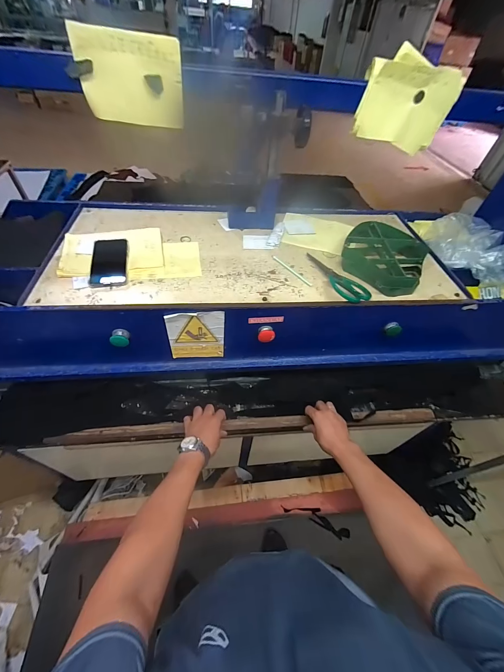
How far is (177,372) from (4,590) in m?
1.48

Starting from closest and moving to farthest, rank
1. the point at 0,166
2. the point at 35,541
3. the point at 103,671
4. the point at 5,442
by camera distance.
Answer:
the point at 103,671, the point at 5,442, the point at 35,541, the point at 0,166

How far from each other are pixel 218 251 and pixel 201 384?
36.7cm

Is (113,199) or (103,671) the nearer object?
(103,671)

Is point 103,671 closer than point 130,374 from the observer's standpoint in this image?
Yes

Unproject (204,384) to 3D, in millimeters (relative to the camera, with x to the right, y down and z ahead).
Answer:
(-134, 135, 753)

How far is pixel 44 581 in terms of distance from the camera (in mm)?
1211

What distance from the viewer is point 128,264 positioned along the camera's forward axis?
637mm

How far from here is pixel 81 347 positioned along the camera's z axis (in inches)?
24.50

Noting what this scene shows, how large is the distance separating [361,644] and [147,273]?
66.6 cm

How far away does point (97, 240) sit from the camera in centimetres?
68.0

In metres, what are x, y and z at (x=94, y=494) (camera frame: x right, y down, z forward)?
(-0.849, 0.851, 1.445)

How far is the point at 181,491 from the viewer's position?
0.47 m

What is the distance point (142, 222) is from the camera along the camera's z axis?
76.3cm

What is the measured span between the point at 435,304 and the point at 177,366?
0.67 metres

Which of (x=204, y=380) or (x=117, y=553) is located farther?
(x=204, y=380)

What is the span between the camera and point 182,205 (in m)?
0.83

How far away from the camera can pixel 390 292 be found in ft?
2.14

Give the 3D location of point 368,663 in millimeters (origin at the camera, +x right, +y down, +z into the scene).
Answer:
(88, 248, 203)

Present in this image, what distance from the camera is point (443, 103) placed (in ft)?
2.18

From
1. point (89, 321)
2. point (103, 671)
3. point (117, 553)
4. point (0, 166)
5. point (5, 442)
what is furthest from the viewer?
point (0, 166)

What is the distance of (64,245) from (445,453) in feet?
7.17

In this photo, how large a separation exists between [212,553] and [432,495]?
49.96 inches
